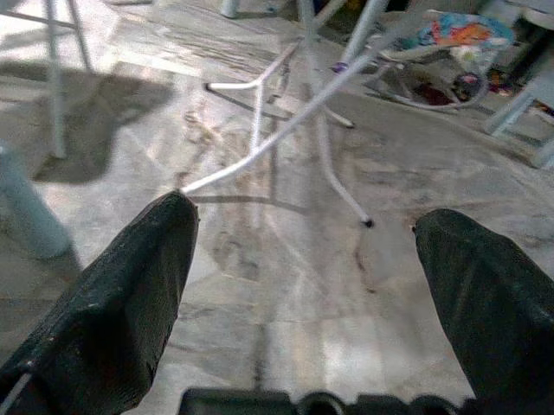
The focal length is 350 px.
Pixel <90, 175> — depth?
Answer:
~97 centimetres
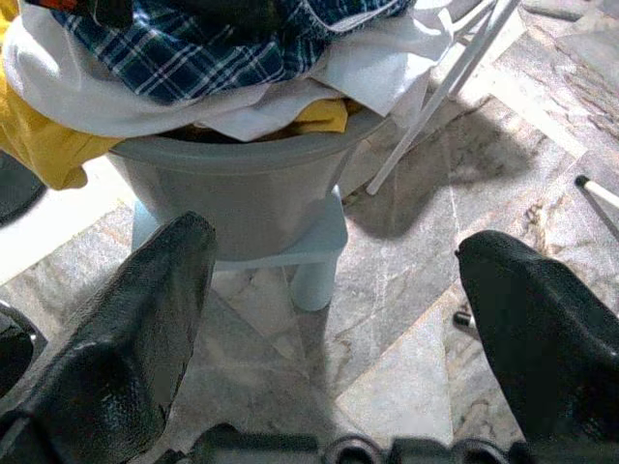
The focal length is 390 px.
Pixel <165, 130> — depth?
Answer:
~22 centimetres
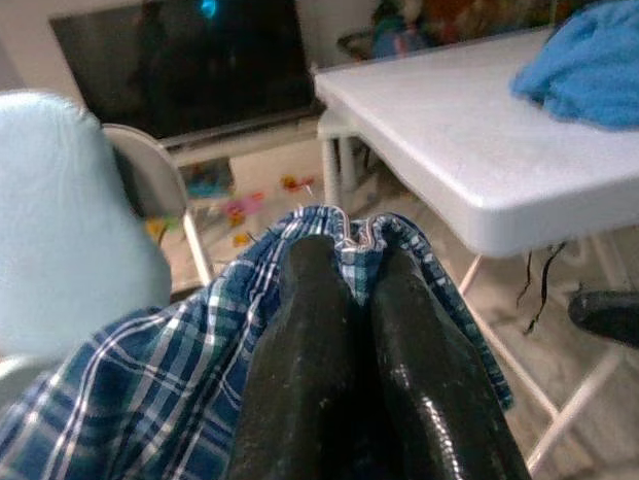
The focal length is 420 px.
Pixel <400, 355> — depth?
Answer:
~6 centimetres
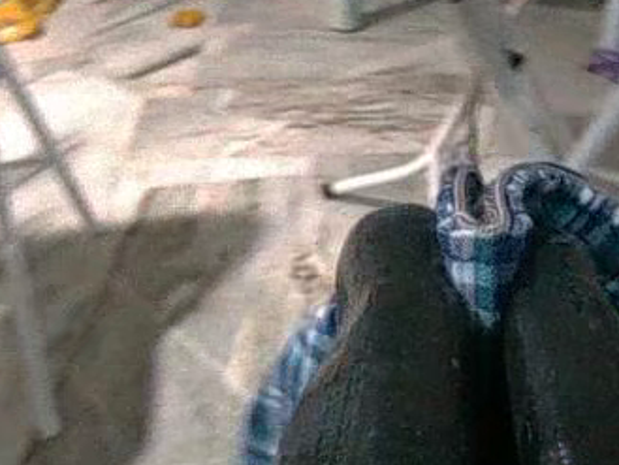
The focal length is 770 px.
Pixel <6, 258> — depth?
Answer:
~103 centimetres
